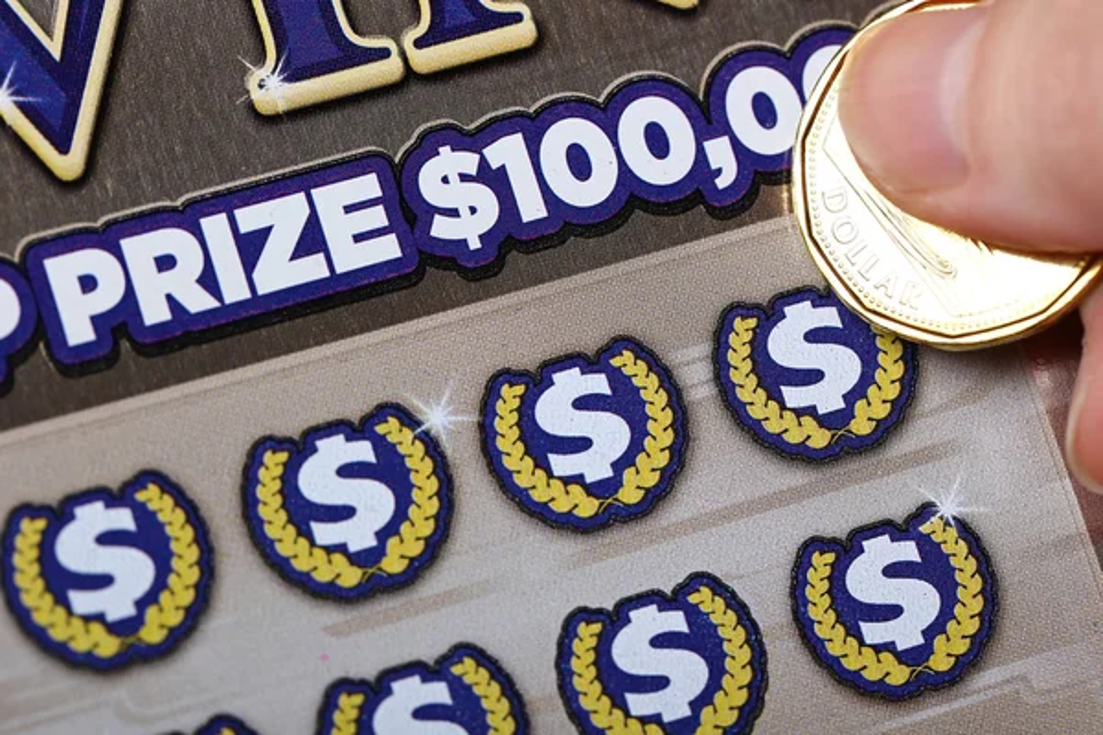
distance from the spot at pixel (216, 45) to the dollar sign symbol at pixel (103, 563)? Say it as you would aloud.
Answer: four centimetres
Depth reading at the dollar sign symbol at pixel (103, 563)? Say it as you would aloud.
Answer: fourteen centimetres
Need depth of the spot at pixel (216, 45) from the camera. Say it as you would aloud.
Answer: fifteen centimetres
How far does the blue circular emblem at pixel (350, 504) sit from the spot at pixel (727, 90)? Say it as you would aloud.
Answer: four centimetres
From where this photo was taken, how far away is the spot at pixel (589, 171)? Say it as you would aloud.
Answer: fifteen centimetres
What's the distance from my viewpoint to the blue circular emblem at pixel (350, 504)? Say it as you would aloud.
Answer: fifteen centimetres
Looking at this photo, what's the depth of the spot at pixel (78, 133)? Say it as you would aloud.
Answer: fifteen centimetres
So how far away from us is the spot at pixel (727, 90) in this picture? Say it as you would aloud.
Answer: sixteen centimetres
